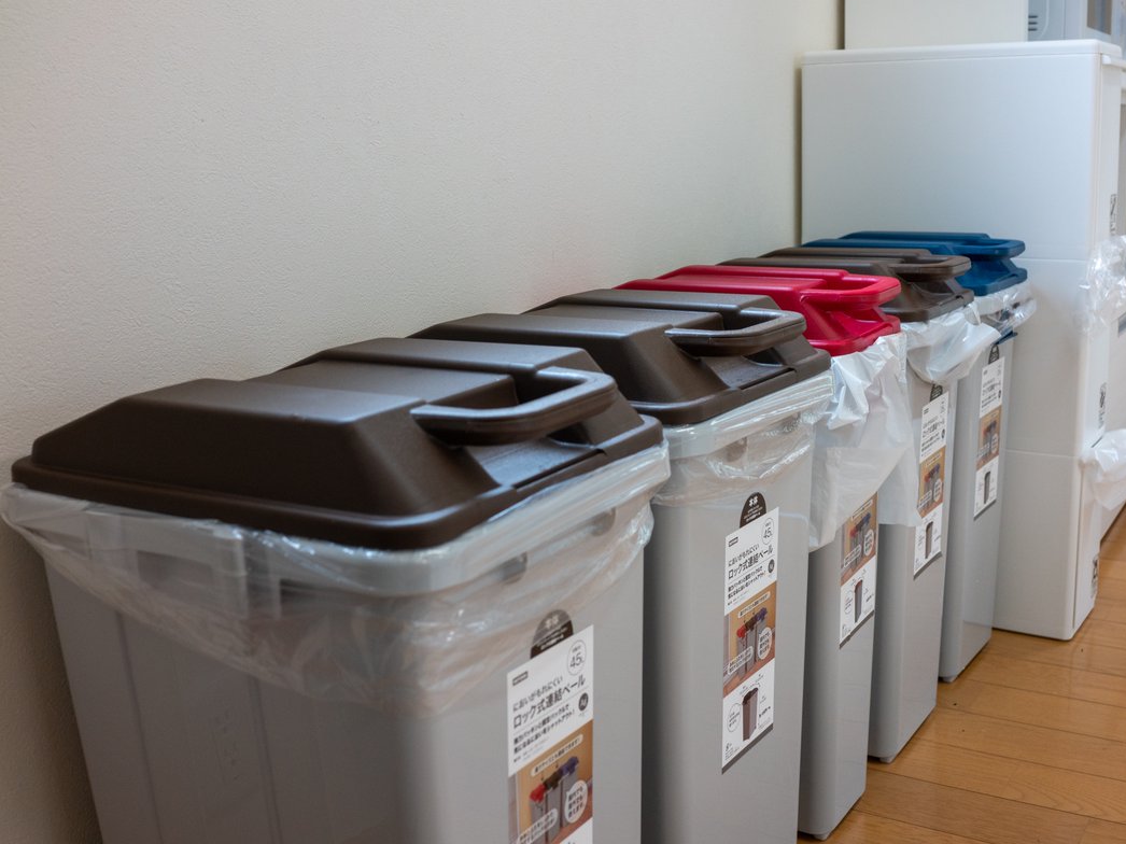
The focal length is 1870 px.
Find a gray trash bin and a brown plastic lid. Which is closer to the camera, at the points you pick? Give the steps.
Gray trash bin: at (912, 480), depth ≈ 188.2 cm
Brown plastic lid: at (354, 442), depth ≈ 124.8 cm
Compare the depths: 124.8 < 188.2
Answer: brown plastic lid
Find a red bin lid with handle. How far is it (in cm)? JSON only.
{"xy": [805, 295], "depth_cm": 174.5}
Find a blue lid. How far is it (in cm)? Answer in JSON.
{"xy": [948, 243], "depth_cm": 214.6}
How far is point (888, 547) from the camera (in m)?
1.946
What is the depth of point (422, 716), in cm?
126.5
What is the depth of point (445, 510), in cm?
124.5
